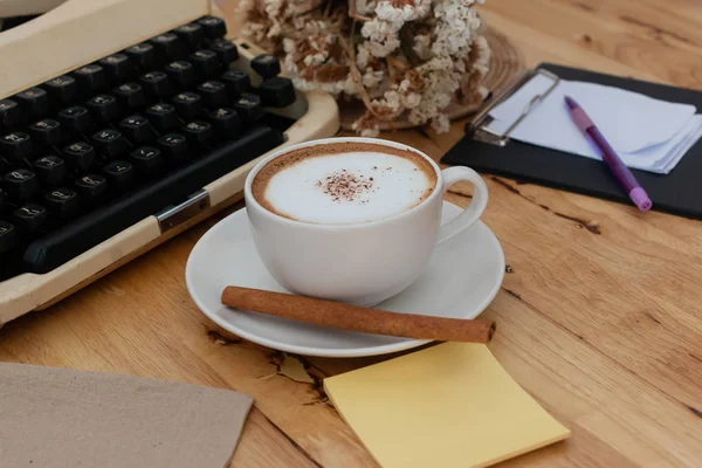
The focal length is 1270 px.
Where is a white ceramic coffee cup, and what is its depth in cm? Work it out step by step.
Pixel: (358, 243)
Endpoints: (234, 260), (480, 215)
Span in pixels = √((480 − 234)² + (260 − 215)²) = 250 px
Actual span ≈ 11.6 cm
Distance from the camera = focal length × actual span / span in pixels = 1270 × 11.6 / 250 = 58.9 cm
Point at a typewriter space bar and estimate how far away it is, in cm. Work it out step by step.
Pixel: (145, 201)
Endpoints: (23, 267), (276, 131)
Span in pixels = √((276 − 23)² + (267 − 131)²) = 287 px
Actual span ≈ 15.1 cm
Distance from the camera = focal length × actual span / span in pixels = 1270 × 15.1 / 287 = 66.8 cm
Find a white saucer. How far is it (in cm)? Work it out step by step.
Pixel: (428, 294)
Endpoints: (190, 291), (499, 287)
Span in pixels = √((499 − 190)² + (291 − 287)²) = 309 px
Actual span ≈ 15.2 cm
Distance from the camera = focal length × actual span / span in pixels = 1270 × 15.2 / 309 = 62.5 cm
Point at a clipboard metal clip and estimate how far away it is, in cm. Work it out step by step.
Pixel: (486, 118)
Endpoints: (473, 138), (551, 73)
Span in pixels = √((551 − 473)² + (138 − 73)²) = 102 px
Actual span ≈ 6.4 cm
Distance from the camera = focal length × actual span / span in pixels = 1270 × 6.4 / 102 = 79.7 cm
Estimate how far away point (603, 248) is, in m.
0.688
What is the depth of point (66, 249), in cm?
64.0
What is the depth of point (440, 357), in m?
0.596
